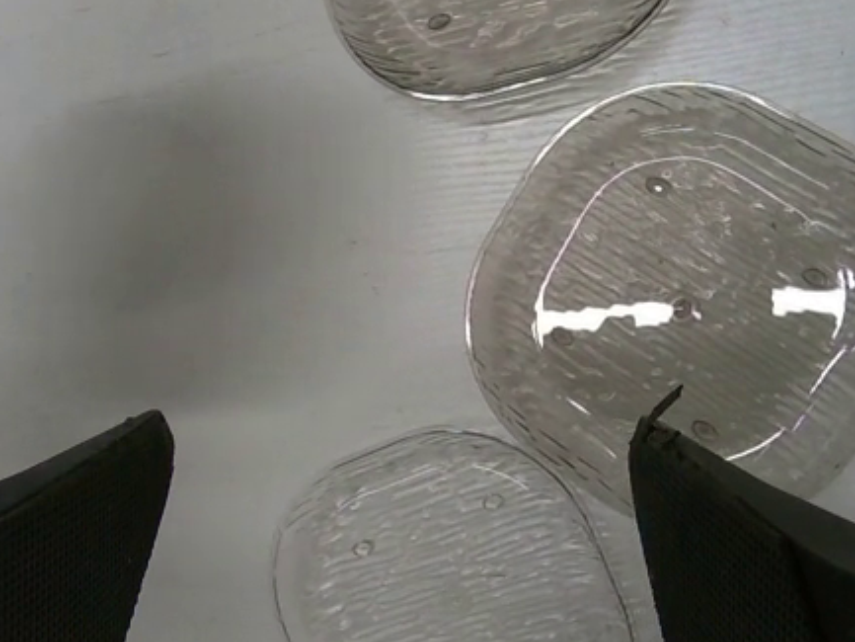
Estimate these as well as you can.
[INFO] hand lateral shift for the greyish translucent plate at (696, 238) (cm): 10 to the right
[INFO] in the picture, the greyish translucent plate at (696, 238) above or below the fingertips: above
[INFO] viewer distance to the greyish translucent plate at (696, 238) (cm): 28
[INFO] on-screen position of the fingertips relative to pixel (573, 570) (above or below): above
